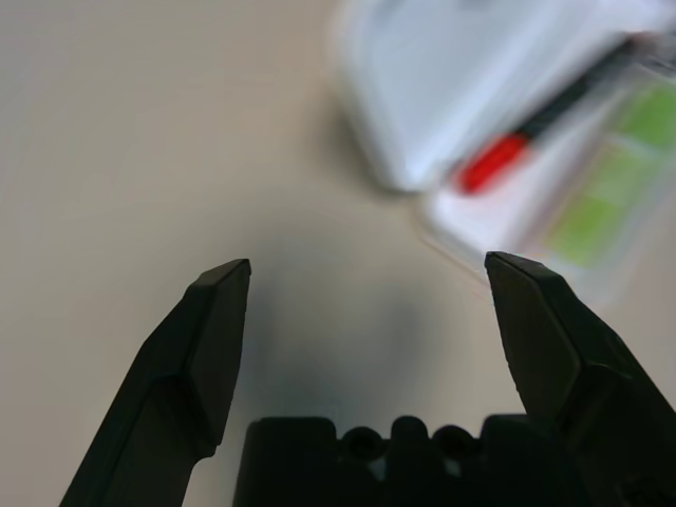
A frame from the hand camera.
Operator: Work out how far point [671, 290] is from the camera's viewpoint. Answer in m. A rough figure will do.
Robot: 0.19
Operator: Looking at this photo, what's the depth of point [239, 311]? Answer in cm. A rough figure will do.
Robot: 11
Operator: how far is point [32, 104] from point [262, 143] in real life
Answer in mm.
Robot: 126
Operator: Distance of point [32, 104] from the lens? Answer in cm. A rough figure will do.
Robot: 22
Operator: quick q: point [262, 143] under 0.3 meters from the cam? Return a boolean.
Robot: True
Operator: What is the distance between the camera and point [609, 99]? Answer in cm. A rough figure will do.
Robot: 22
